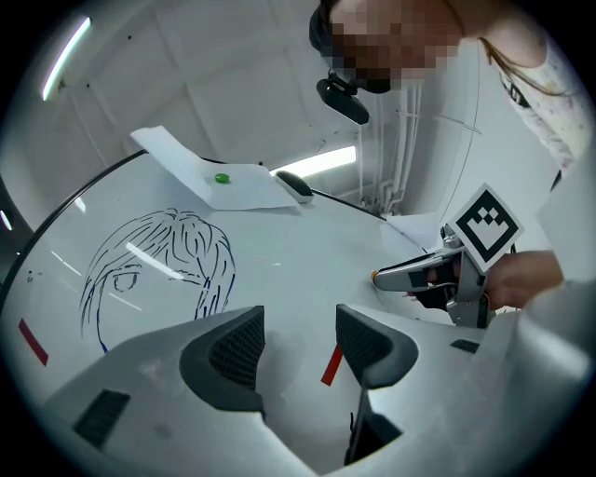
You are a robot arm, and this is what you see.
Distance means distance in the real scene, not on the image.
The distance of point (410, 187) from point (248, 179) is about 3053 mm.
The distance of point (254, 189) from point (181, 232) is about 165 mm.
The distance of point (339, 289) from point (318, 233) is about 115 mm.
In camera coordinates, point (318, 233) has a depth of 265 mm.
From where the picture was taken, point (248, 179) is about 286 mm away.
Point (410, 187) has a depth from the camera of 2213 mm.
The camera's distance to point (339, 289) comes out to 184 mm.
Between point (254, 189) and point (181, 232), the nearer to the camera turns out to be point (181, 232).
